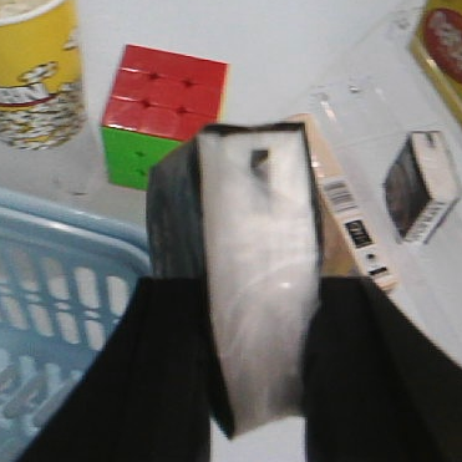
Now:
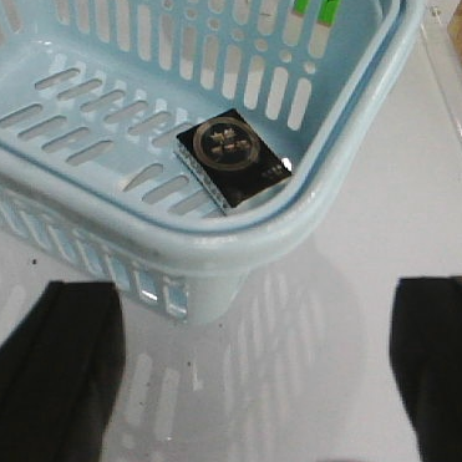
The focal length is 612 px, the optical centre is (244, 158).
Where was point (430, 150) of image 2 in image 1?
hidden
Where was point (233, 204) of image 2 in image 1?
out of view
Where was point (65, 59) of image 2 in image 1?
out of view
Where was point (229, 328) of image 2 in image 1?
out of view
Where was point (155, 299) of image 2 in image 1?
out of view
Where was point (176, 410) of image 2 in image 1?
out of view
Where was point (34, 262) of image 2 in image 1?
out of view
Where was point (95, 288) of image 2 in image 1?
on the gripper
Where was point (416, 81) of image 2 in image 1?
hidden
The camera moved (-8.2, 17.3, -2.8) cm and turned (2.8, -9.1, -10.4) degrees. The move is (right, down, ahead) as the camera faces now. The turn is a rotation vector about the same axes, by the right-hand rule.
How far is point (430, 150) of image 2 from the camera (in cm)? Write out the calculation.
Same point in image 1: hidden, so can't triangulate
Depth by eye: about 50.5 cm
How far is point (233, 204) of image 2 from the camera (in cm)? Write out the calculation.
Same point in image 1: out of view, so can't triangulate
Depth by eye: about 42.2 cm
